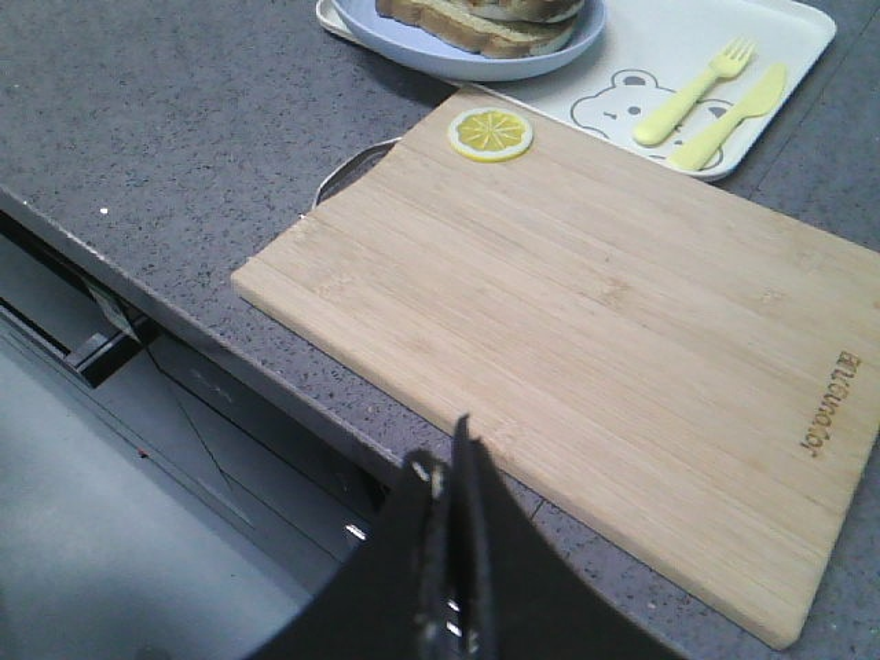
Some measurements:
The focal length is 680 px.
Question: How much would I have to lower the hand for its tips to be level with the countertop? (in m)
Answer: Approx. 0.200m.

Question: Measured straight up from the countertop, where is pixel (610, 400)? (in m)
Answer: Approx. 0.017m.

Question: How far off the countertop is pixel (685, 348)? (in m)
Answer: Approx. 0.018m.

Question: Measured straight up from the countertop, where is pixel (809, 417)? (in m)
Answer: Approx. 0.018m.

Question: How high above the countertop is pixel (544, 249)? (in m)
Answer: Approx. 0.017m.

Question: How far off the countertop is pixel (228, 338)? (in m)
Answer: Approx. 0.000m.

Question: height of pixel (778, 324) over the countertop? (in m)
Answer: Approx. 0.017m.

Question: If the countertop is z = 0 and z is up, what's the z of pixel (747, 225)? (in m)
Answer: Approx. 0.017m.

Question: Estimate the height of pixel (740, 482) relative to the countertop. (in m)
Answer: Approx. 0.017m.

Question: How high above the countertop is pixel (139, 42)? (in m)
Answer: Approx. 0.000m.

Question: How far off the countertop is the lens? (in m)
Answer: Approx. 0.312m.

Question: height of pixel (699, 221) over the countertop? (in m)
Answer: Approx. 0.017m.

